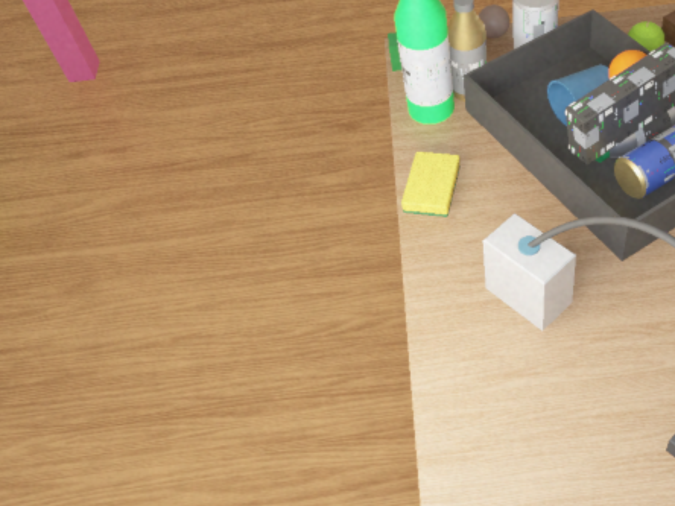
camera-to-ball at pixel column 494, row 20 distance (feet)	5
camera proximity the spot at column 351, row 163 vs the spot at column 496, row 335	spot at column 496, row 335
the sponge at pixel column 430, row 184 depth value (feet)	4
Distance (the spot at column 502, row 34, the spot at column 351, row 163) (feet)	4
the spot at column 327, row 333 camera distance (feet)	7
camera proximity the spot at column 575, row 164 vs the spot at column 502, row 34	spot at column 575, row 164
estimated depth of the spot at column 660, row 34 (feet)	4
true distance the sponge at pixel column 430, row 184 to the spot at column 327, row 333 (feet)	3
